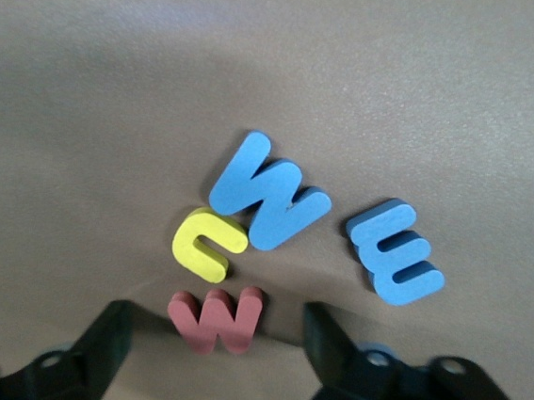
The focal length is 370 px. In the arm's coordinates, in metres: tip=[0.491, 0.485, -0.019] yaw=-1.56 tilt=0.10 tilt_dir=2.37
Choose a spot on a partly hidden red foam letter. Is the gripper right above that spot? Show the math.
Partly hidden red foam letter: at (199, 331)
Going straight down, the gripper lands at: (218, 308)
Gap right in the image ≈ -0.005 m
Gap up in the image ≈ 0.001 m
Image right, in the arm's axes = (cos(yaw), sin(yaw)) = (cos(-1.56), sin(-1.56)) = (0.011, -1.000)
Image up, in the arm's axes = (-sin(yaw), cos(yaw)) = (1.000, 0.011)
Move = gap right · image right + gap up · image up = -0.005 · (0.011, -1.000) + 0.001 · (1.000, 0.011) = (0.001, 0.005) m
Goal = tip + move = (0.491, 0.485) + (0.001, 0.005) = (0.492, 0.490) m
Length of the move = √(0.001² + 0.005²) = 0.005 m
Lined up (within 0.02 m)? 0.005 < 0.02, so yes
